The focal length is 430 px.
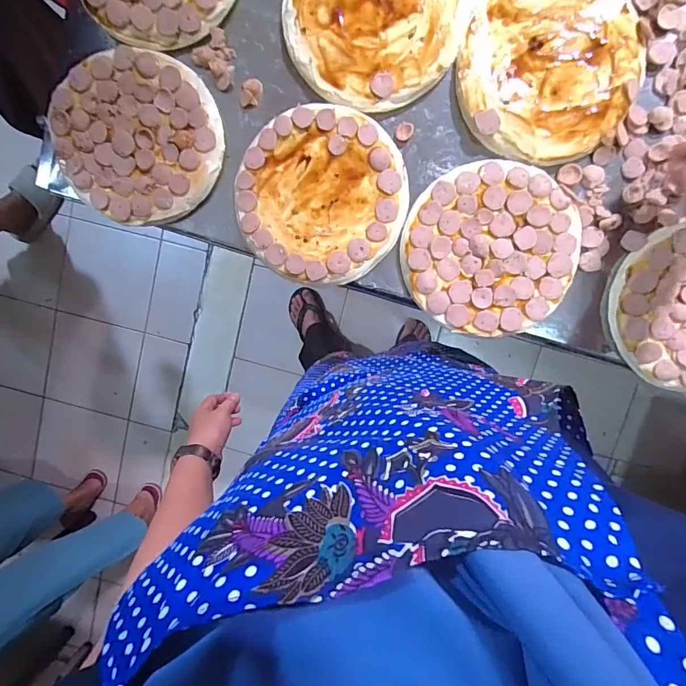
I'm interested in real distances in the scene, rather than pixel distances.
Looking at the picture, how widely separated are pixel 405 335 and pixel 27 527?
1174 millimetres

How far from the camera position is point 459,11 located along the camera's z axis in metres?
0.49

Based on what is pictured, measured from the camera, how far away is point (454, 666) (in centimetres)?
14.1

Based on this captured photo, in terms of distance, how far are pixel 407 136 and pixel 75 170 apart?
41.0cm

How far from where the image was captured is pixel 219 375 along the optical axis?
4.683 ft

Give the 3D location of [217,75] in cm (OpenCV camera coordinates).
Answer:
(-15.3, -32.6, 52.6)

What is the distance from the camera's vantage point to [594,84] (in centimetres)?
47.5

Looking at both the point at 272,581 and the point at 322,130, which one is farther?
the point at 322,130

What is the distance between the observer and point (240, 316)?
1.41m

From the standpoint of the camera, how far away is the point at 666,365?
500 mm

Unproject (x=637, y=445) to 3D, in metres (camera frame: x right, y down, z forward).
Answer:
(0.892, 0.310, 1.309)

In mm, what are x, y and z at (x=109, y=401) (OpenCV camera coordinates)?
(-846, 211, 1567)

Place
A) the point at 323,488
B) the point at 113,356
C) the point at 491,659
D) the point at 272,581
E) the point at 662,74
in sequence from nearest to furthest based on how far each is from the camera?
1. the point at 491,659
2. the point at 272,581
3. the point at 323,488
4. the point at 662,74
5. the point at 113,356

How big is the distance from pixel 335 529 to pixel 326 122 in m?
0.47

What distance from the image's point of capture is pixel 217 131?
531 millimetres

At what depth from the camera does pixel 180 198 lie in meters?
0.53

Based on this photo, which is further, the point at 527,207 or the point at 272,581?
the point at 527,207

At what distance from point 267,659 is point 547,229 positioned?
19.41 inches

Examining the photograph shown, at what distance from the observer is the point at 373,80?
0.50 metres

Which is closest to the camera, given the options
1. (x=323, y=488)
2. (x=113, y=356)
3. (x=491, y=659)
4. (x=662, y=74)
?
(x=491, y=659)

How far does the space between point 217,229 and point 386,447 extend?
43.8 centimetres

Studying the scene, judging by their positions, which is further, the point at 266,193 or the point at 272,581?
the point at 266,193

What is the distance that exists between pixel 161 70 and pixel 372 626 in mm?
606
